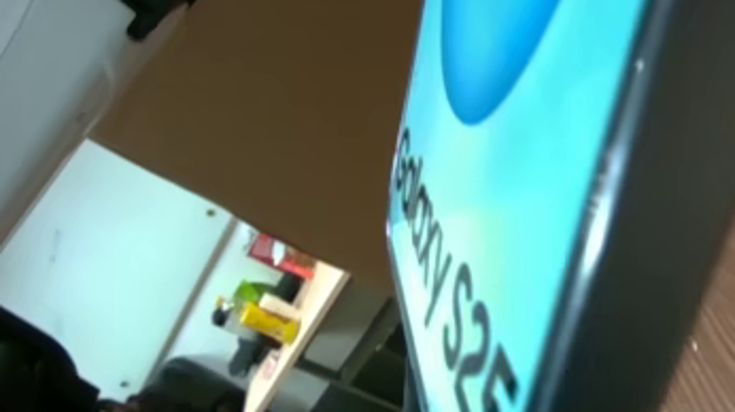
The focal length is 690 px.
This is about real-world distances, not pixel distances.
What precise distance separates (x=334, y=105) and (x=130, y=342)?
232.0 centimetres

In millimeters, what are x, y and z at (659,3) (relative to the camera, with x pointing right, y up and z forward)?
(13, 9, 31)

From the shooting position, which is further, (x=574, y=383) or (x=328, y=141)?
(x=328, y=141)

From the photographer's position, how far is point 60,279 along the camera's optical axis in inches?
107.77

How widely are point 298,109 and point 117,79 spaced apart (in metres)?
0.60

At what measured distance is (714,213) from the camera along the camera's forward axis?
32mm

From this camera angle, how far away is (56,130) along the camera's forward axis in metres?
0.24

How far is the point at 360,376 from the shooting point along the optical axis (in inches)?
115.85

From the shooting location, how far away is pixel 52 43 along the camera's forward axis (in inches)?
8.76

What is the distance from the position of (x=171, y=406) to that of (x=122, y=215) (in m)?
0.80

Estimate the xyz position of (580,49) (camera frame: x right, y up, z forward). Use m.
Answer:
(0.012, 0.009, 0.038)

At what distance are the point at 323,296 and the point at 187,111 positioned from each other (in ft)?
5.18

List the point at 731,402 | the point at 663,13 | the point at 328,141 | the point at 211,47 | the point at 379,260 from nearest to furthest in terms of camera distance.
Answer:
the point at 663,13 → the point at 731,402 → the point at 211,47 → the point at 328,141 → the point at 379,260

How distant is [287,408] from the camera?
3053 mm

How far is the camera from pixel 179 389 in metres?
2.83

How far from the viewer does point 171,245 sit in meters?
2.74

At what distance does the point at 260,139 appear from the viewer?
2.791 feet

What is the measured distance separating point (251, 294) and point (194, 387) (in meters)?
0.54

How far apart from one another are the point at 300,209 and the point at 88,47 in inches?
26.37

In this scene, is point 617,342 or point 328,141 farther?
point 328,141

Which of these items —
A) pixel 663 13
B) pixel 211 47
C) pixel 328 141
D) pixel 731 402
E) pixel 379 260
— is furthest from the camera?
pixel 379 260

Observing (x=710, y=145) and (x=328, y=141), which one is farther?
(x=328, y=141)

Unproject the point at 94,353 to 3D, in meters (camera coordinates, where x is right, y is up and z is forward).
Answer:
(-1.096, -0.601, 2.852)
